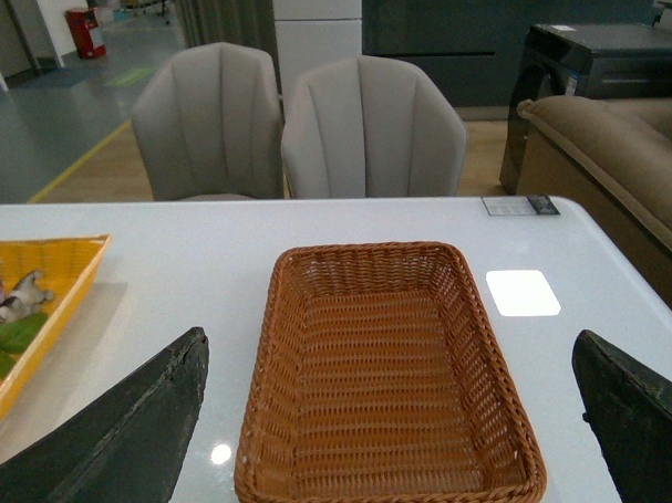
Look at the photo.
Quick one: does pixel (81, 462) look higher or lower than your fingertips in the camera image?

lower

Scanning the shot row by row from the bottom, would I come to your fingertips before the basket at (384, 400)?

no

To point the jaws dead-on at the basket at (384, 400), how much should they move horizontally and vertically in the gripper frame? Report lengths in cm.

right 2.3 cm, down 30.7 cm

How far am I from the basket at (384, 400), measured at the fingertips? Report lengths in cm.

39.2 cm

